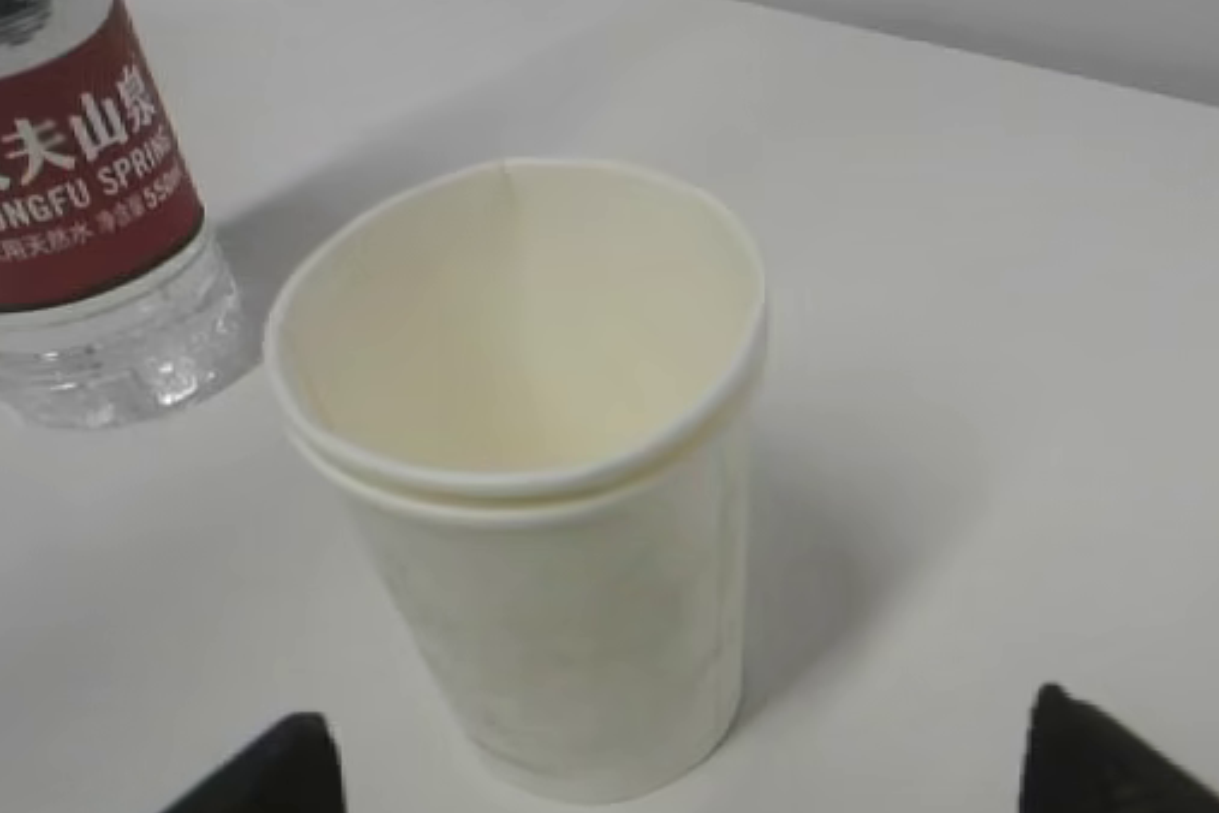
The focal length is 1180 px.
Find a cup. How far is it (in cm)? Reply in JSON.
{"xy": [520, 357], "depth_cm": 19.7}
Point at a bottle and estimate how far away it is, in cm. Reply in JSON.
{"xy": [70, 258], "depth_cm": 25.3}
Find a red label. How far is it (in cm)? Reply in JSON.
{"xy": [54, 186], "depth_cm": 24.4}
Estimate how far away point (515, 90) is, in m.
0.405
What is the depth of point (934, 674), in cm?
21.7
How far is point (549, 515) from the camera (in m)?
0.134
